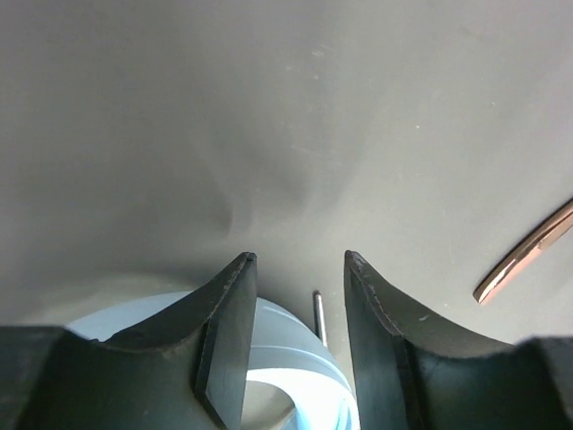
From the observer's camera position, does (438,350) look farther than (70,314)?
No

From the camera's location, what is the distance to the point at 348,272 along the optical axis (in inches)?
5.41

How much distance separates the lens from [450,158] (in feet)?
0.57

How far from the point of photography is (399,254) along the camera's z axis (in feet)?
0.66

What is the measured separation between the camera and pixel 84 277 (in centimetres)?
15.2

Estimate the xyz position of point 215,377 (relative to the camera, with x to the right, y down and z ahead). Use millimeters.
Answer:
(-15, 34, 83)

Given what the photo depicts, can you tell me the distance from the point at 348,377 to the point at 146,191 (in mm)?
184

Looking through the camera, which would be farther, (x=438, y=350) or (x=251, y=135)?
(x=251, y=135)

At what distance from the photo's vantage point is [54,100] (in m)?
0.11

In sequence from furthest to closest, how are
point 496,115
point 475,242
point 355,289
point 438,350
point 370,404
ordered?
point 475,242 > point 496,115 > point 355,289 > point 370,404 > point 438,350

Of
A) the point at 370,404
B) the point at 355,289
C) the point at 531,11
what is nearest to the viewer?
the point at 370,404

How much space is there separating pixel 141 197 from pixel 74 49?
51 mm

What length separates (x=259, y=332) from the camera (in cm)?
16.1

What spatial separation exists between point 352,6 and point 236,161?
0.209 feet

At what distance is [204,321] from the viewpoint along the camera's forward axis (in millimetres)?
84

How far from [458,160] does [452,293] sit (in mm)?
97

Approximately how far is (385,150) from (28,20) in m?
0.12

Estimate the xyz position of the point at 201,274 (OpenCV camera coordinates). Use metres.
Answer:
(-0.036, 0.025, 0.169)

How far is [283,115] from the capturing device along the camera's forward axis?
138 millimetres

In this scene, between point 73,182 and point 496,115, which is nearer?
point 73,182

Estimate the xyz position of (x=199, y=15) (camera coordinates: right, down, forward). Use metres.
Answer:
(-0.025, -0.057, 0.113)

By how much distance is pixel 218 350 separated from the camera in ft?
0.28

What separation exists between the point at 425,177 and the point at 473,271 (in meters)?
0.09
